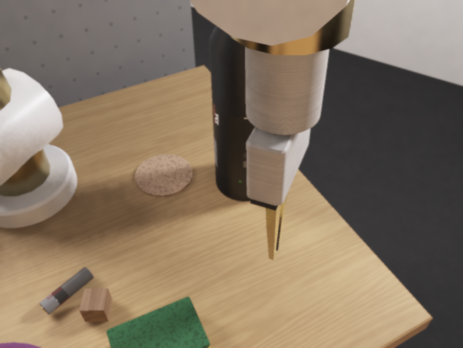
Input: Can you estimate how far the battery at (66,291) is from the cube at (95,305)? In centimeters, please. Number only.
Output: 5.1
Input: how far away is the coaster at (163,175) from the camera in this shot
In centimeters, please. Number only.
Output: 68.0
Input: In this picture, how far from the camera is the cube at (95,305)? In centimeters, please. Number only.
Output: 50.5
